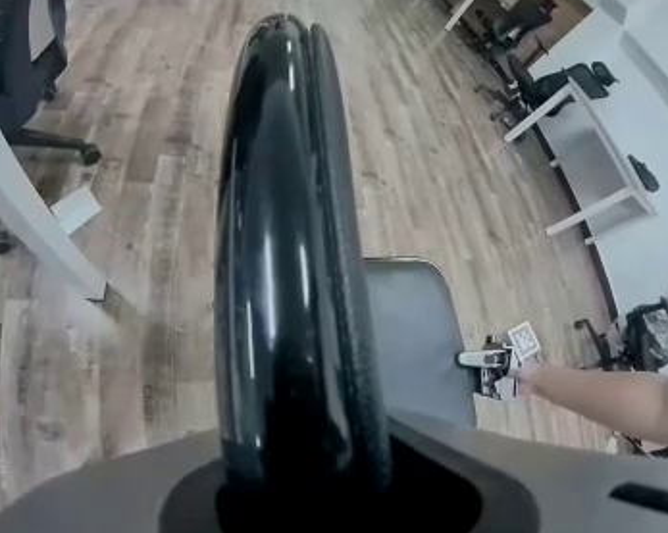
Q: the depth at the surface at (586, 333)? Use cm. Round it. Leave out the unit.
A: 171
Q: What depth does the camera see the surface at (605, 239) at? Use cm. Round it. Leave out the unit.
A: 210
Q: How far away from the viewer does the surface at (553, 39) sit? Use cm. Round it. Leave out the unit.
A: 229
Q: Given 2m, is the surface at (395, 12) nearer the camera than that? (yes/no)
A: No
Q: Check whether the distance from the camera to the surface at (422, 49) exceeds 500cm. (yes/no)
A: No
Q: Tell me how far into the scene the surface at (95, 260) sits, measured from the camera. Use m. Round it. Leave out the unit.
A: 0.69
